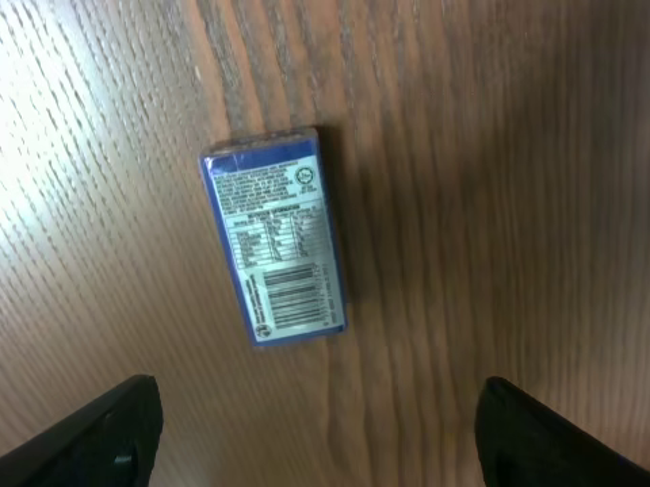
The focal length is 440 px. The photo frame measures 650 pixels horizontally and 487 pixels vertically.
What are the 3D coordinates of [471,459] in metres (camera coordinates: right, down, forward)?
(0.082, 0.121, 0.247)

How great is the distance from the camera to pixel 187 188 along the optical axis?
163 millimetres

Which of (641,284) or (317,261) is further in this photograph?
(641,284)

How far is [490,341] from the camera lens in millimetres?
213

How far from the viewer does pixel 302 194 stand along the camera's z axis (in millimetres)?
146

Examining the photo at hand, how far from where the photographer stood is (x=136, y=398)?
0.085 m

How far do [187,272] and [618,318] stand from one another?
206 mm

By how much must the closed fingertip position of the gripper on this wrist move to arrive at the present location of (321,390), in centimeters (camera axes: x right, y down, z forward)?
(0.2, 3.7, 11.6)

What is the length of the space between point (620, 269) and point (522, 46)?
0.117m

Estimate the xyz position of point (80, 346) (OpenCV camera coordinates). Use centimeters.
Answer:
(-10.4, 4.4, 18.4)

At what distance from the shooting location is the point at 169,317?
18.4 centimetres

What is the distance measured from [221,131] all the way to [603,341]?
210 millimetres

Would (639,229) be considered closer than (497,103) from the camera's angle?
No

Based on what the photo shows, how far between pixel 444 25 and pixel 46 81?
13.5cm

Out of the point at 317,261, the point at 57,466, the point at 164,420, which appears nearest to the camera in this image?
the point at 57,466

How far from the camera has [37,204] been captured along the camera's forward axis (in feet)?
0.516

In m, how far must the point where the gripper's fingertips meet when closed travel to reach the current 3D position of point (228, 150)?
0.082

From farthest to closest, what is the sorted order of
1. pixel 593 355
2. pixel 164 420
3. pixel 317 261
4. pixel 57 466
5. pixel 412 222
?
pixel 593 355, pixel 164 420, pixel 412 222, pixel 317 261, pixel 57 466

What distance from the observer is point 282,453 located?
0.739ft

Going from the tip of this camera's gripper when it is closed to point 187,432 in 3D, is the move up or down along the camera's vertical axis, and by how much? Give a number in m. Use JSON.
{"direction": "down", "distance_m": 0.058}

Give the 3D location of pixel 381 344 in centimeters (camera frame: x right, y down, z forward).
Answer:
(2.6, 4.7, 20.5)

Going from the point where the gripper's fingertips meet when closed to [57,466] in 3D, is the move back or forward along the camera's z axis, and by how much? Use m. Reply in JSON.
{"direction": "back", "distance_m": 0.035}

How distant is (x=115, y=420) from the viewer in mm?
76

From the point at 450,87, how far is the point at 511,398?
11.7 cm

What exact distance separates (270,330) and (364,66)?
0.102 metres

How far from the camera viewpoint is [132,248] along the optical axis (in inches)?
6.65
